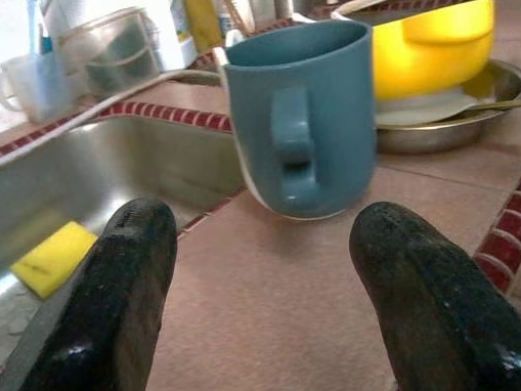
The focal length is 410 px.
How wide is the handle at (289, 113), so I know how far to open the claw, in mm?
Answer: about 16 mm
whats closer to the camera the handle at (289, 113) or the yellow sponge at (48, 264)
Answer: the handle
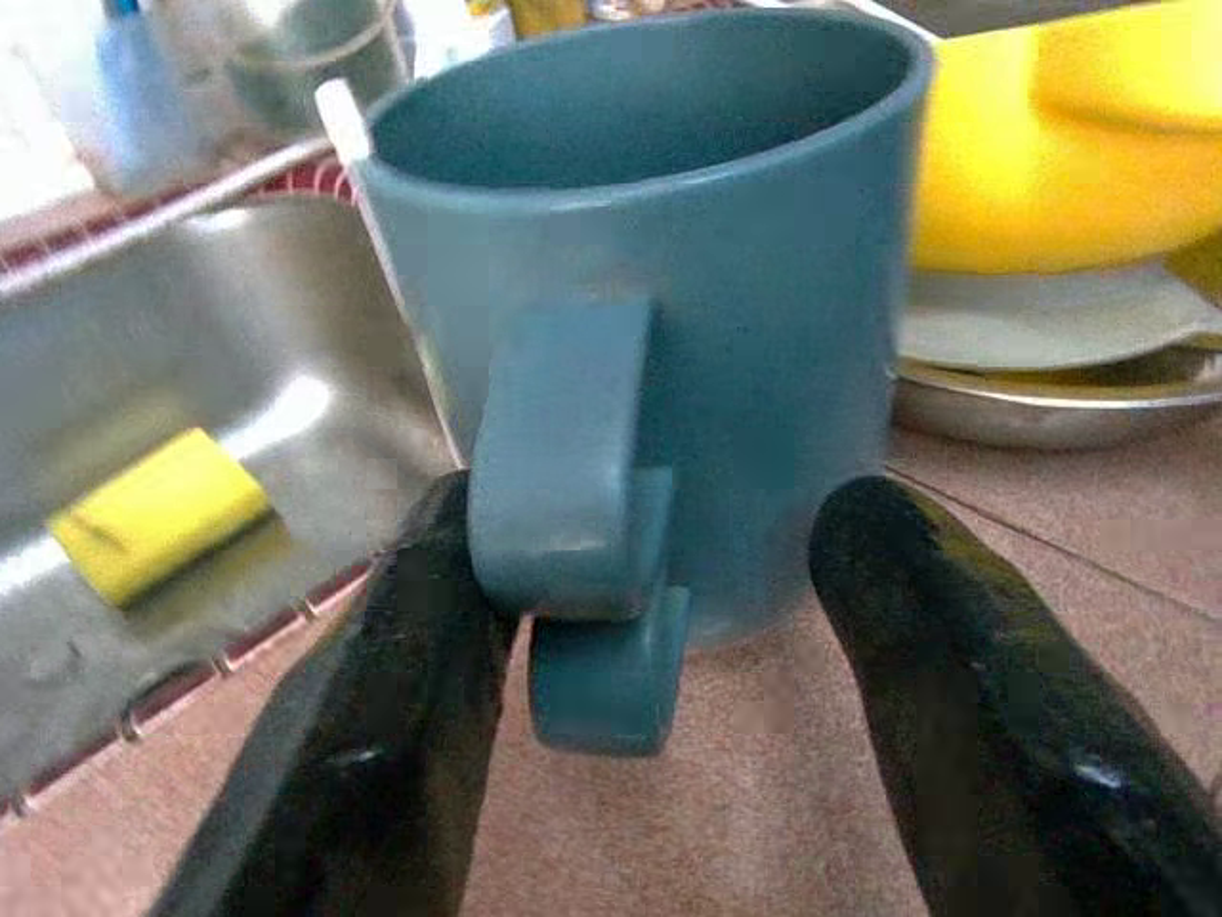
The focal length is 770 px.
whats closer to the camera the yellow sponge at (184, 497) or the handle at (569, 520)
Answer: the handle
